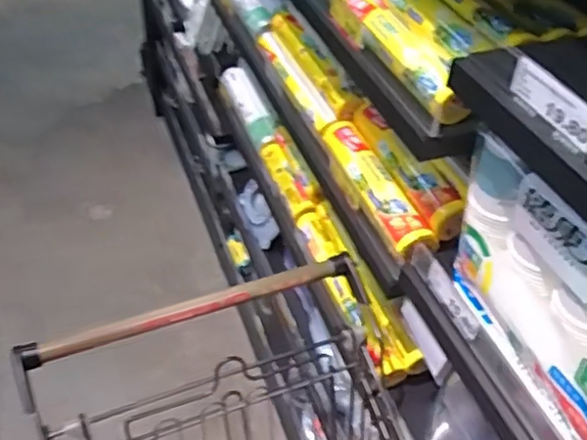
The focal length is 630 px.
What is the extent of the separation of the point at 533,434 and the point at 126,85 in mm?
2344

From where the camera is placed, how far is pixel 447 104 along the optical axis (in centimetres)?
64.3

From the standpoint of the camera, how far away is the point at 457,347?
69.9 centimetres

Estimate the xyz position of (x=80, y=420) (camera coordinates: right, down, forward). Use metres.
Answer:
(-0.257, 0.242, 0.764)

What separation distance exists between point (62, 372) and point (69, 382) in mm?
37

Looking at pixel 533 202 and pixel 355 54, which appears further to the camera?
pixel 355 54

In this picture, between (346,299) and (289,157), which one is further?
(289,157)

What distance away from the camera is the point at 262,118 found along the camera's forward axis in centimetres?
134.6

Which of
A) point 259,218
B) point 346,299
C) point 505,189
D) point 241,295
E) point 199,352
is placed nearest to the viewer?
point 505,189

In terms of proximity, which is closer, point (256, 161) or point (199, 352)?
point (256, 161)

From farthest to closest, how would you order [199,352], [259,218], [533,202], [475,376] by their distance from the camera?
[199,352] → [259,218] → [475,376] → [533,202]

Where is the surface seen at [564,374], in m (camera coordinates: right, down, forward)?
(0.241, 0.137, 0.572)

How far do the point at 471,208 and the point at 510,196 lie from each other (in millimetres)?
59

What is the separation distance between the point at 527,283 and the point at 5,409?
1481 millimetres

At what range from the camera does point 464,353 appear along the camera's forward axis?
2.277 feet

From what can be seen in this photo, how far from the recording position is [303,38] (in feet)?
3.384

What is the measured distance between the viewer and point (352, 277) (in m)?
0.890

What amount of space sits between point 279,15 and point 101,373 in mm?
1127

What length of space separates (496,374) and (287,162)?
0.671 m

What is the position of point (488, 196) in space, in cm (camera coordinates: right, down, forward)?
(19.3, -2.4, 63.2)

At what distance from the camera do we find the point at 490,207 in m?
0.636

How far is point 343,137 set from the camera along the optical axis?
92.6cm

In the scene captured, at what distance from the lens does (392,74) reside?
2.342ft
